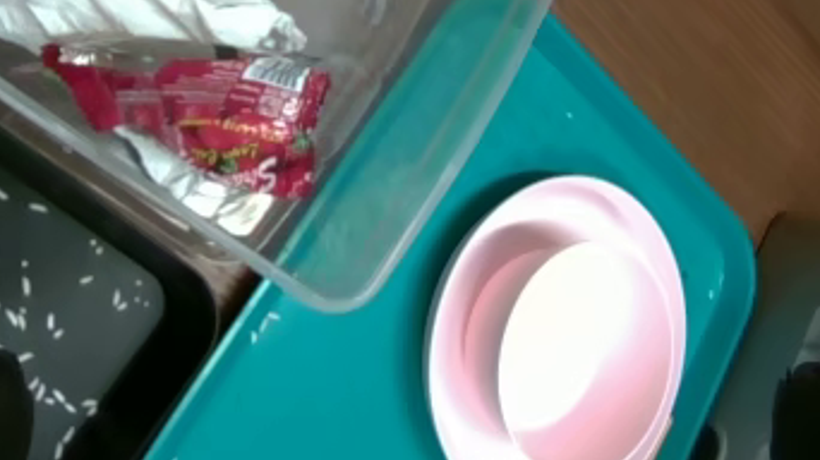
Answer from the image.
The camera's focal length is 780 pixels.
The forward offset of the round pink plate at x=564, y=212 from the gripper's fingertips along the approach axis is 297mm.
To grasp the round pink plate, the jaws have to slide right.
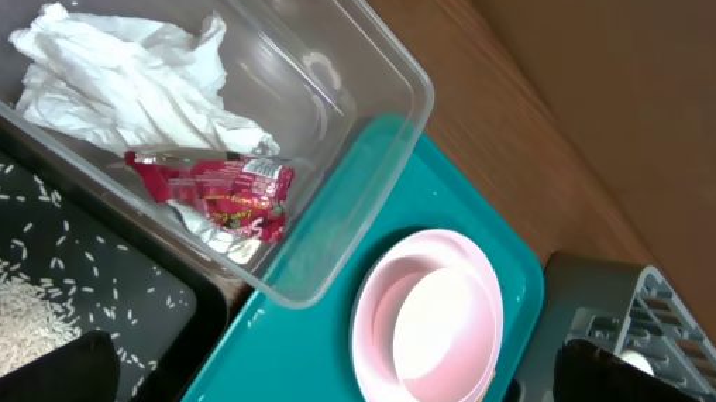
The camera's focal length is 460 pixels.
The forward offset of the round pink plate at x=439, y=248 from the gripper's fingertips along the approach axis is 300mm.
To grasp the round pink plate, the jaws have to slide right.
